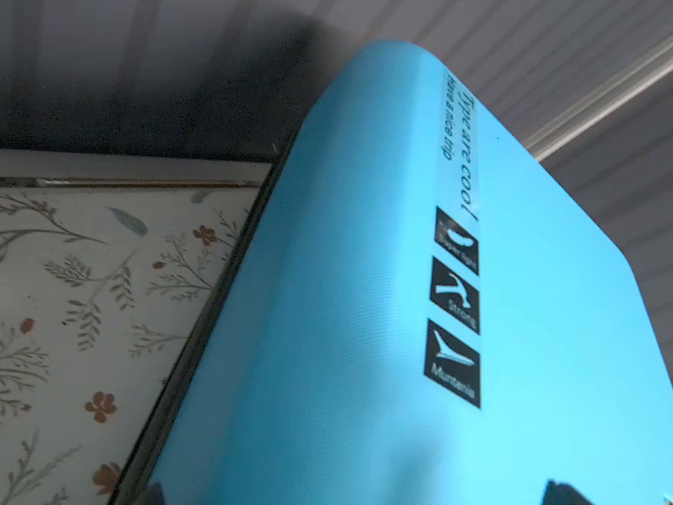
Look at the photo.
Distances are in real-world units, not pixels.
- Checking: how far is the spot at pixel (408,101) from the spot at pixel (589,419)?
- About 176 mm, straight-line.
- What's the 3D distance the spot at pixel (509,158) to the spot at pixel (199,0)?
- roughly 222 mm
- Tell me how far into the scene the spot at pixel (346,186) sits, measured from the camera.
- About 167 mm.
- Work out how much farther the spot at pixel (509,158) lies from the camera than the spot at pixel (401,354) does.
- The spot at pixel (509,158) is farther by 133 mm.
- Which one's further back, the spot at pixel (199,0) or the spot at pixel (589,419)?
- The spot at pixel (199,0), it's more distant.
